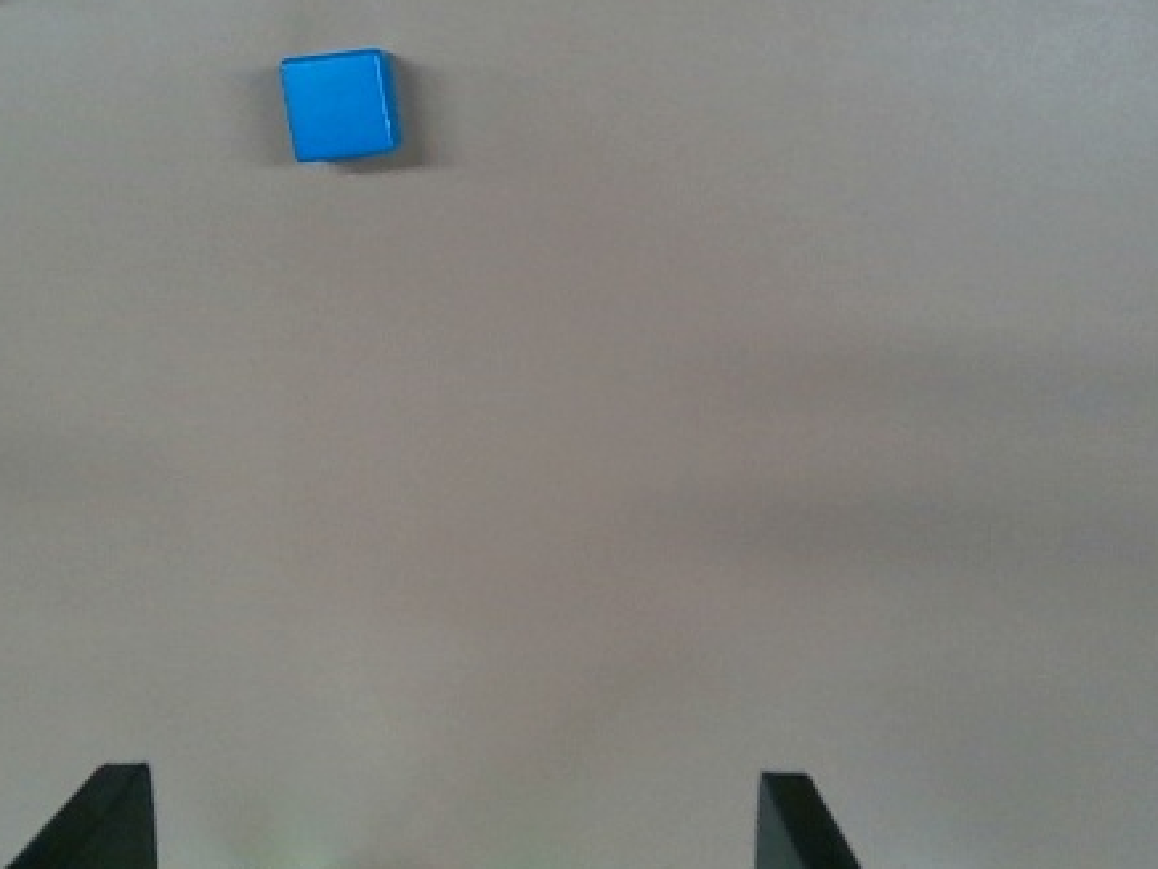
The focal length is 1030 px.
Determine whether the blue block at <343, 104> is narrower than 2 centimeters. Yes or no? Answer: no
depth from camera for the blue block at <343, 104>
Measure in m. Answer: 0.505 meters
